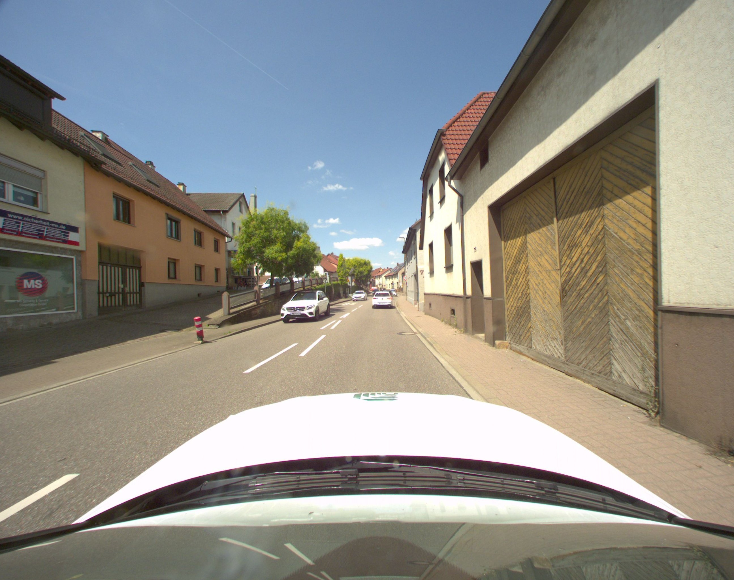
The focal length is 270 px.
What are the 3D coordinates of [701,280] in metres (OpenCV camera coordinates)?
(2.85, -0.07, 2.38)

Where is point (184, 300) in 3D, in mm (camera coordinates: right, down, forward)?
(-12666, 801, 18512)

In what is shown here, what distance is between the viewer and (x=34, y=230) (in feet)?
31.1

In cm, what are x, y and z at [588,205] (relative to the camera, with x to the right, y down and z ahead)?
(315, -119, 400)

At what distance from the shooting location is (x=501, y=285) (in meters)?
6.70

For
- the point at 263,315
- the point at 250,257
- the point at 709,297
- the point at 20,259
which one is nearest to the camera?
the point at 709,297

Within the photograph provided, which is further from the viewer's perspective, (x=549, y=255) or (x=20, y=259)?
(x=20, y=259)

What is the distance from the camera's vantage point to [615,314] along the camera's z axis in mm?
3645

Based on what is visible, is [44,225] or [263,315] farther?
[263,315]

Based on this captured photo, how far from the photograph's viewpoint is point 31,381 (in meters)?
5.18

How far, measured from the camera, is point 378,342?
26.7ft

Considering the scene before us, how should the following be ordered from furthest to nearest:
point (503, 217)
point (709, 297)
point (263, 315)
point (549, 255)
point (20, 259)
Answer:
point (263, 315) > point (20, 259) > point (503, 217) > point (549, 255) > point (709, 297)

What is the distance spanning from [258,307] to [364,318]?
626 centimetres

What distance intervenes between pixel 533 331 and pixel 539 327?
0.20 meters

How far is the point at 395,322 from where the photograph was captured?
1337 cm

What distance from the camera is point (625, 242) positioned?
135 inches

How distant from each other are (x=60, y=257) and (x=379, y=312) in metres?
15.8

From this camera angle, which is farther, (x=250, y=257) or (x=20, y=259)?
(x=250, y=257)

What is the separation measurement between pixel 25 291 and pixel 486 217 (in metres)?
15.0

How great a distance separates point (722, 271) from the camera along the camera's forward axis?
87.7 inches

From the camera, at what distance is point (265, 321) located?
14763 millimetres

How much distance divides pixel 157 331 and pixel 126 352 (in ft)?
11.0

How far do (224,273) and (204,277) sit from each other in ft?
14.3
